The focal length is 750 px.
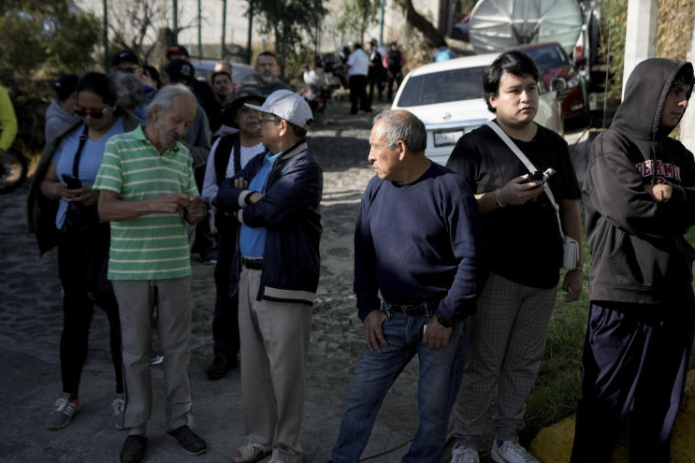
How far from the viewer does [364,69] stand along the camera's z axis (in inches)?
761

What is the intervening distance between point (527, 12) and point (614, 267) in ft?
53.2

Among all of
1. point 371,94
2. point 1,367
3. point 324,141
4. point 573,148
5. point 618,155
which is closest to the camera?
point 618,155

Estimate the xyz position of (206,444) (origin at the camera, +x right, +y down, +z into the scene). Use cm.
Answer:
(-76, 114, 402)

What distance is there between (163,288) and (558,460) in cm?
219

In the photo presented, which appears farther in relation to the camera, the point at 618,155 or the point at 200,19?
the point at 200,19

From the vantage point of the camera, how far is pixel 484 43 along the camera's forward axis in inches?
742

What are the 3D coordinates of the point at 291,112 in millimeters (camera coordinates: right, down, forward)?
(-268, -568, 3600)

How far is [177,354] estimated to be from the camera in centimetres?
405

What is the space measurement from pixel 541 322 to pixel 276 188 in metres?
1.43

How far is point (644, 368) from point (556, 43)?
36.6 ft

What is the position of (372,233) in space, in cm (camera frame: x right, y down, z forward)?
(11, 1, 328)

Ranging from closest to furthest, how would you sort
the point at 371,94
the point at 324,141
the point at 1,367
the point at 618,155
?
the point at 618,155 < the point at 1,367 < the point at 324,141 < the point at 371,94

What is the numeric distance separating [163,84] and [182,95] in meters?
4.18

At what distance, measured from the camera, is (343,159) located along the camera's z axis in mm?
14065

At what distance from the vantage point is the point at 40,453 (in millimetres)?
3998

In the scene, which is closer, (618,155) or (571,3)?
(618,155)

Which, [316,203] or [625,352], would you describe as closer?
[625,352]

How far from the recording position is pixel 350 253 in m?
7.90

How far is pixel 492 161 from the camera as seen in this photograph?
3478mm

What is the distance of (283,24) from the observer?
70.4 feet

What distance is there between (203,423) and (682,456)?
2553 millimetres

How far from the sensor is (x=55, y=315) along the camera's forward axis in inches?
244
